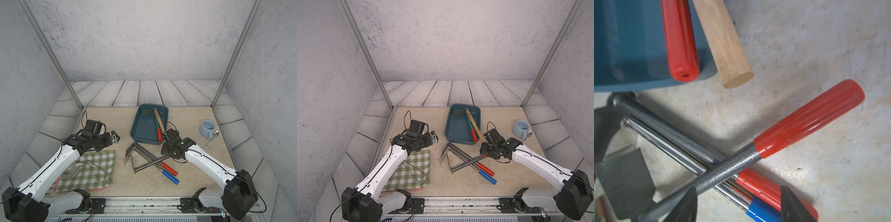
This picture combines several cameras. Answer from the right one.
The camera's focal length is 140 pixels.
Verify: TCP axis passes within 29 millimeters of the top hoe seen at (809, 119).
no

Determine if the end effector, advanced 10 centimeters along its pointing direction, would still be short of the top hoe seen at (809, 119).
no

